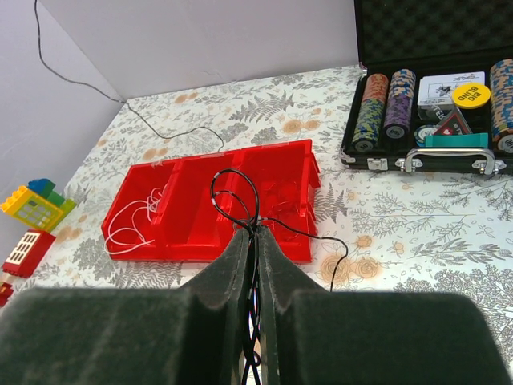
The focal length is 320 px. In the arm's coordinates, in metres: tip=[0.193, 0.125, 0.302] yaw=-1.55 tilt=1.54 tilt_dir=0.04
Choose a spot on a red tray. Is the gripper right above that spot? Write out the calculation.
Red tray: pixel (309, 156)
Spot straight below the gripper: (348, 358)
Offset right in the image ≈ -0.003 m
Offset up in the image ≈ 0.253 m
Image right, in the arm's axes = (cos(yaw), sin(yaw)) = (cos(-1.55), sin(-1.55)) = (0.021, -1.000)
Image up, in the arm's axes = (-sin(yaw), cos(yaw)) = (1.000, 0.021)
Move = offset right × image right + offset up × image up = -0.003 × (0.021, -1.000) + 0.253 × (1.000, 0.021) = (0.253, 0.008) m
Goal = tip + move = (0.193, 0.125) + (0.253, 0.008) = (0.446, 0.133) m
Length of the move = √(0.253² + 0.008²) = 0.253 m
Lined up (within 0.02 m)? 0.253 ≥ 0.02, so no
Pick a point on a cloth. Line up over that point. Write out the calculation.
Cloth: pixel (337, 251)
Spot straight below the gripper: (348, 358)
Offset right in the image ≈ 0.008 m (measured in the arm's xy plane; from this camera angle, the point appears left of the landing spot)
Offset up in the image ≈ 0.137 m
Image right, in the arm's axes = (cos(yaw), sin(yaw)) = (cos(-1.55), sin(-1.55)) = (0.021, -1.000)
Image up, in the arm's axes = (-sin(yaw), cos(yaw)) = (1.000, 0.021)
Move = offset right × image right + offset up × image up = 0.008 × (0.021, -1.000) + 0.137 × (1.000, 0.021) = (0.137, -0.005) m
Goal = tip + move = (0.193, 0.125) + (0.137, -0.005) = (0.330, 0.120) m
Length of the move = √(0.137² + (-0.005)²) = 0.137 m
Lined up before the move (within 0.02 m)? 0.137 ≥ 0.02, so no
